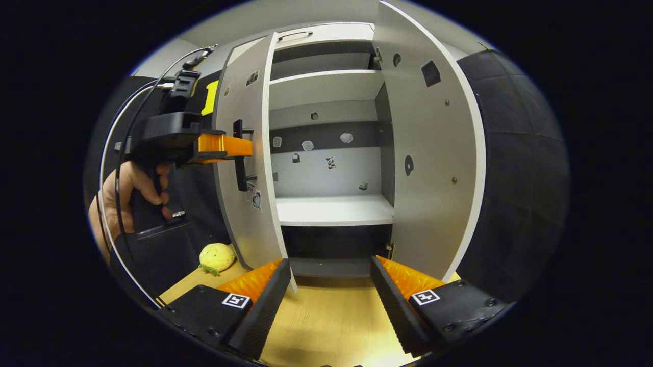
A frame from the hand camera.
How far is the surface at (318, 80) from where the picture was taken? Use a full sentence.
The surface at (318, 80) is at a depth of 38.1cm.
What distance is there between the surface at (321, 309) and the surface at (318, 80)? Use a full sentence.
distance from the surface at (321, 309) to the surface at (318, 80) is roughly 79.6cm
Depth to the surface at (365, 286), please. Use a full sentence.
The surface at (365, 286) sits 47.2cm from the camera.
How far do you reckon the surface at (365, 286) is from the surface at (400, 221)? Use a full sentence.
From the surface at (365, 286) to the surface at (400, 221) it is 34.3cm.
